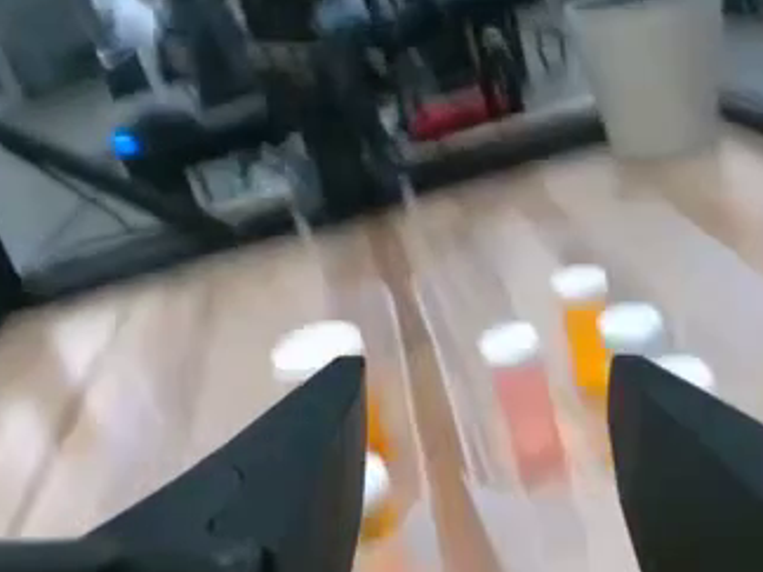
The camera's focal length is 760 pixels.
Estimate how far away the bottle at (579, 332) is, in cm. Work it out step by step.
Actual size: about 6.4 cm
Edge pixels: (579, 267), (579, 387)
Size in pixels = 387 - 267 = 120 px
Depth = focal length * actual size / size in pixels = 760 * 6.4 / 120 = 40.5 cm
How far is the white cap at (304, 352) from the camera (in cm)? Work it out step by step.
Actual size: about 4.8 cm
Edge pixels: (274, 367), (357, 328)
Size in pixels = sqrt((357 - 274)^2 + (367 - 328)^2) = 92 px
Depth = focal length * actual size / size in pixels = 760 * 4.8 / 92 = 39.7 cm
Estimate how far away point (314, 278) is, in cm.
67.0
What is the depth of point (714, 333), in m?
0.433
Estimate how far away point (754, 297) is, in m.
0.458
